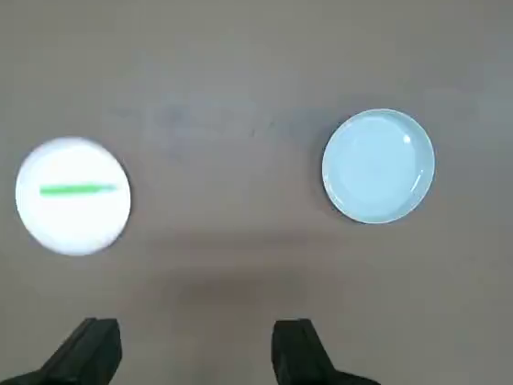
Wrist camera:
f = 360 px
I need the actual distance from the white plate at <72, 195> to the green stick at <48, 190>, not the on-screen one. ~4.0 cm
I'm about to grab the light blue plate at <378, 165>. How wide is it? ~18.7 cm
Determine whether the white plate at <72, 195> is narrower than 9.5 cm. no
